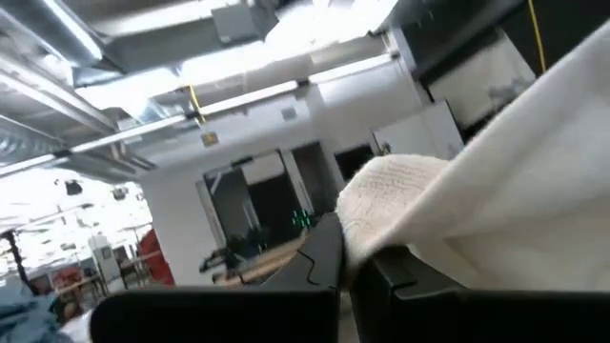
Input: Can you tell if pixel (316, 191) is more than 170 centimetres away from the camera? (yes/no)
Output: yes
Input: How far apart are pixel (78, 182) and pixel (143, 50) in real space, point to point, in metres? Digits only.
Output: 2.87
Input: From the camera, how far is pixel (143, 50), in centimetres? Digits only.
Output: 245
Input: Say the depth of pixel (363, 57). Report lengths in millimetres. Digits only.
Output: 3942
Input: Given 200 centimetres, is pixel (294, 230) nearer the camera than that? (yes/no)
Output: no
